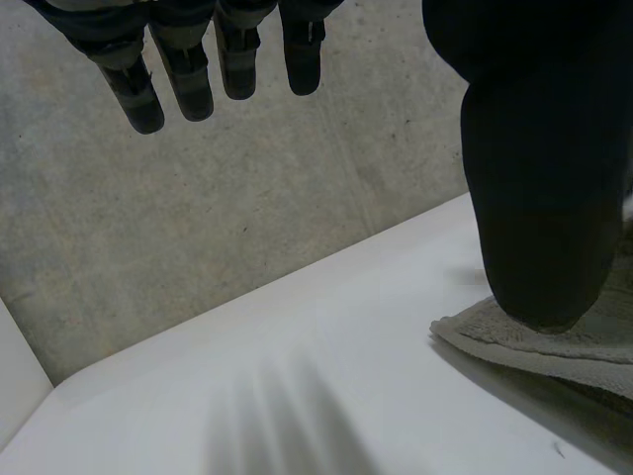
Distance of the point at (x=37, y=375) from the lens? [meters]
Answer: 0.544
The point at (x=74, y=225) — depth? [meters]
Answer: 0.574
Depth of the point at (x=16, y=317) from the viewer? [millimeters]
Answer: 566
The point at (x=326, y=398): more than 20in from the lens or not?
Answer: No.
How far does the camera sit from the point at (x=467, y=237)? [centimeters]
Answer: 50.1
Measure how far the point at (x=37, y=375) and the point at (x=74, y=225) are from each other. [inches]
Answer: 8.6
